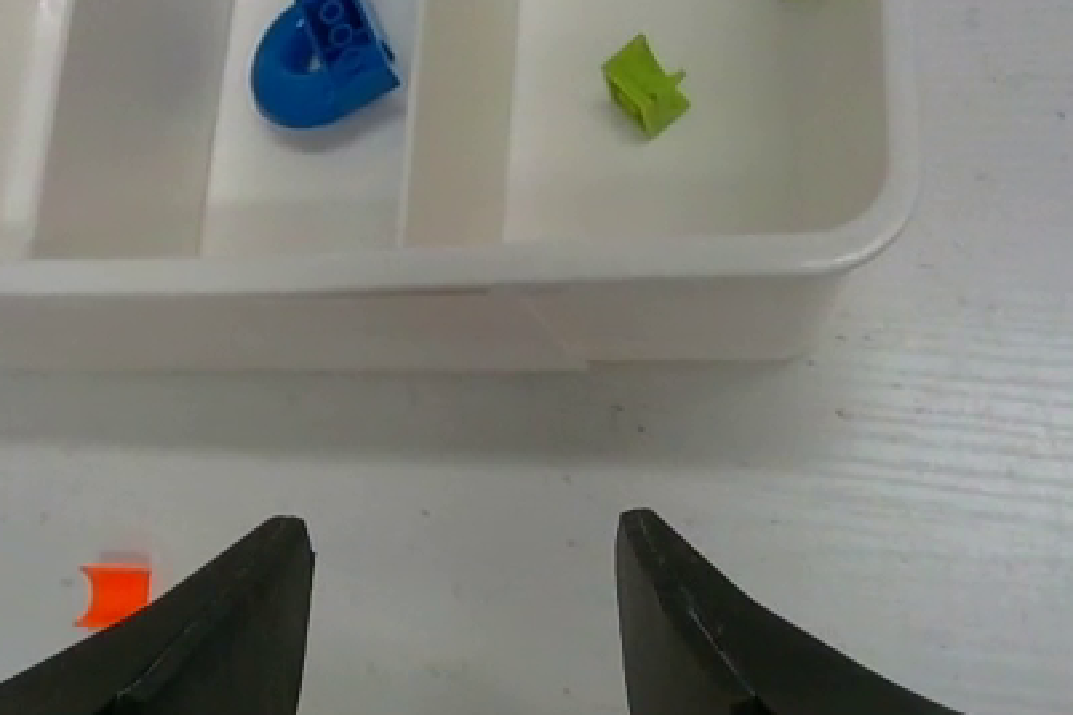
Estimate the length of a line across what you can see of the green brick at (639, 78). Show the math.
Physical size ≈ 2.1 cm
Edges: (617, 54), (677, 119)
Apparent size = sqrt((677 - 617)^2 + (119 - 54)^2) = 88 px
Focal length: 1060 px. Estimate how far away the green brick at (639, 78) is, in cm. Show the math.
Depth = focal length * physical size / apparent size = 1060 * 2.1 / 88 = 25.3 cm
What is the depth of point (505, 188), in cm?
26.8
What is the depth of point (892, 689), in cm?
8.5
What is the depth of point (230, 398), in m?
0.283
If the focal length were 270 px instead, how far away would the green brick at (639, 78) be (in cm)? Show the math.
Depth = focal length * physical size / apparent size = 270 * 2.1 / 88 = 6.4 cm
